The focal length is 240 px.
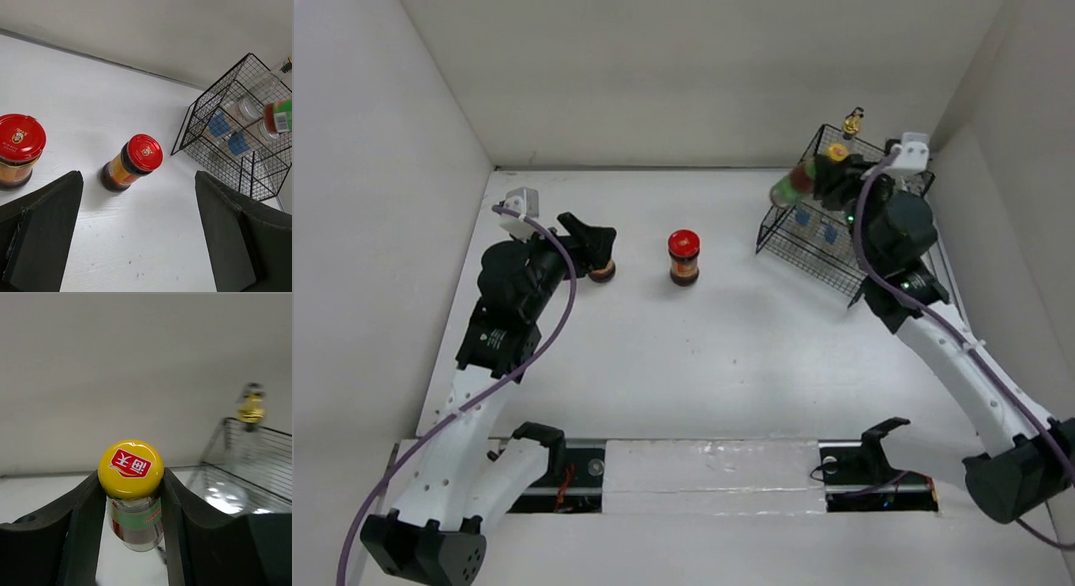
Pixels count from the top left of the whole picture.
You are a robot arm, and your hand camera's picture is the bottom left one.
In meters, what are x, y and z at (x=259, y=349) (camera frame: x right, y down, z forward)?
(0.217, -0.173, 0.458)

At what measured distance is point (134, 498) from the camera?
11.4 cm

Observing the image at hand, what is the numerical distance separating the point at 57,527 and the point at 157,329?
47.0 cm

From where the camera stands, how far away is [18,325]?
20.12 inches

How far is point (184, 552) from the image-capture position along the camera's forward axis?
0.215ft

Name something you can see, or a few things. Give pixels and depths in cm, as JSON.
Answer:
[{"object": "yellow-capped bottle", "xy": [130, 467], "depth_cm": 11.6}]

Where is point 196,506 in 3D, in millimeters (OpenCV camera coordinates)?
(18, 24, 86)

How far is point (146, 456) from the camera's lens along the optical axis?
12.0 centimetres

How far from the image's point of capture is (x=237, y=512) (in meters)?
0.337

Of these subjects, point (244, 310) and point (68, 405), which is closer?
point (244, 310)

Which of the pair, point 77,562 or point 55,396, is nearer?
point 77,562

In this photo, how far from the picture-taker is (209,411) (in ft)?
1.863

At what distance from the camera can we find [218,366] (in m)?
0.494

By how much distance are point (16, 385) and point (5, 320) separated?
6.37 inches

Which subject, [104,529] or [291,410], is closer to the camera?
[291,410]

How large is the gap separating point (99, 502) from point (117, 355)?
45.2cm

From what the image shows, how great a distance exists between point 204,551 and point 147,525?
10.1 centimetres

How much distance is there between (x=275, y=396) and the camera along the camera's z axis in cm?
51.5
